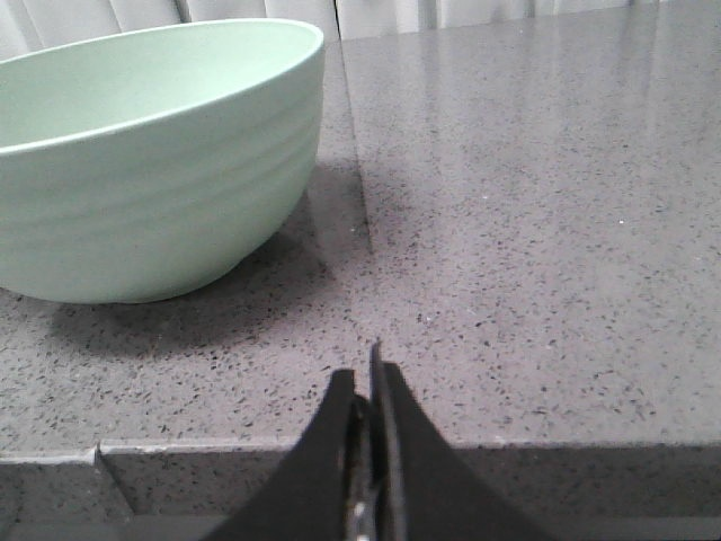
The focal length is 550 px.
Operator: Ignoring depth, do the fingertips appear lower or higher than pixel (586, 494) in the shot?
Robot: The fingertips are higher in the shot.
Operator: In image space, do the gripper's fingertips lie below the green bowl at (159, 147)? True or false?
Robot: True.
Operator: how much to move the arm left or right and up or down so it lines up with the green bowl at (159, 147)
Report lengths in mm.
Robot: Correction is 67 millimetres to the left and 41 millimetres up.
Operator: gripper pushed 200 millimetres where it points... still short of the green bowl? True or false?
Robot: false
